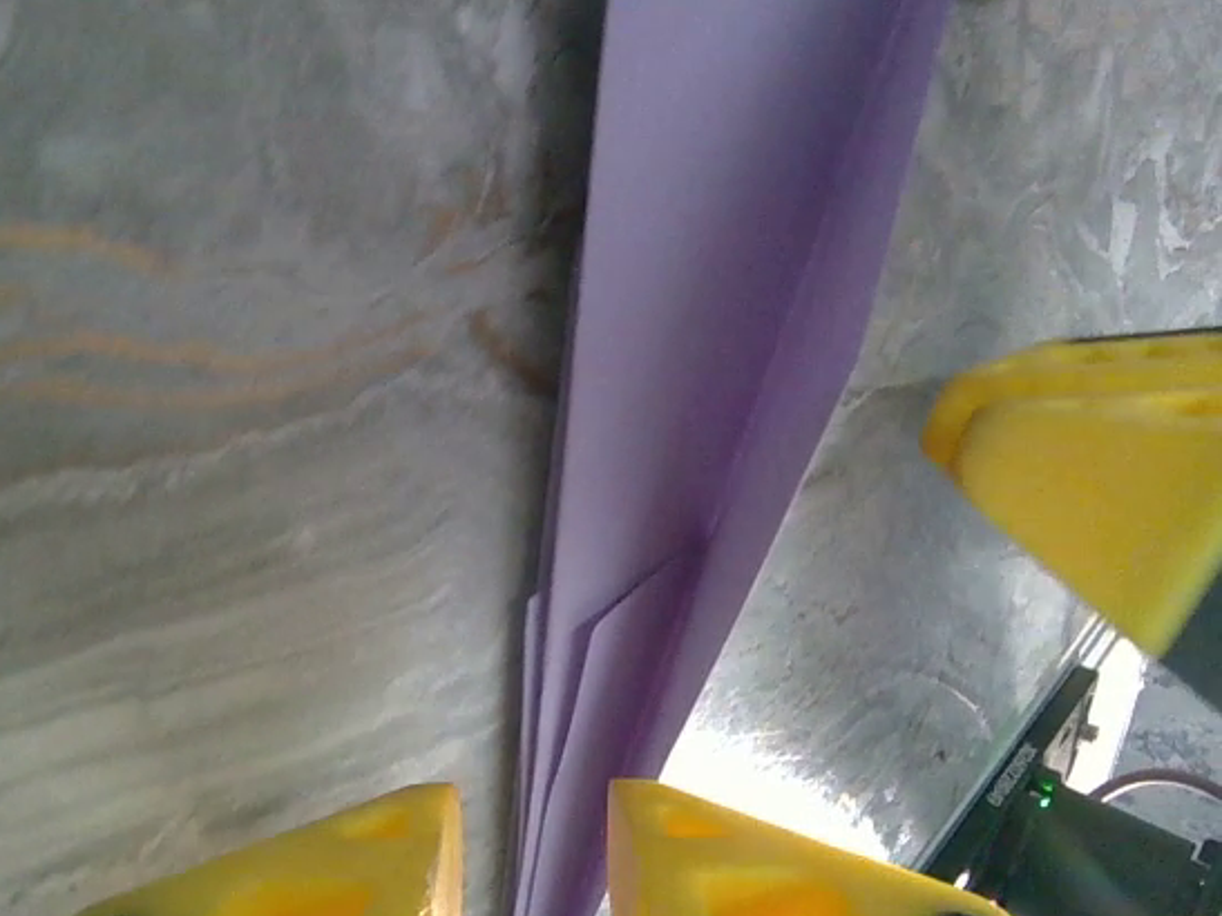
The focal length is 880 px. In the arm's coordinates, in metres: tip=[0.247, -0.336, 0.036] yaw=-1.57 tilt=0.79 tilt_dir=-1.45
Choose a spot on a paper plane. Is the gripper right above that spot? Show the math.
Paper plane: pixel (731, 298)
Where the gripper would land: (403, 740)
Offset right in the image ≈ 0.062 m
Offset up in the image ≈ 0.047 m
Image right, in the arm's axes = (cos(yaw), sin(yaw)) = (cos(-1.57), sin(-1.57)) = (0.001, -1.000)
Image up, in the arm's axes = (-sin(yaw), cos(yaw)) = (1.000, 0.001)
Move = offset right × image right + offset up × image up = 0.062 × (0.001, -1.000) + 0.047 × (1.000, 0.001) = (0.047, -0.062) m
New position = tip + move = (0.247, -0.336) + (0.047, -0.062) = (0.294, -0.398) m
Length of the move = √(0.047² + (-0.062)²) = 0.078 m
Lined up (within 0.02 m)? 0.078 ≥ 0.02, so no
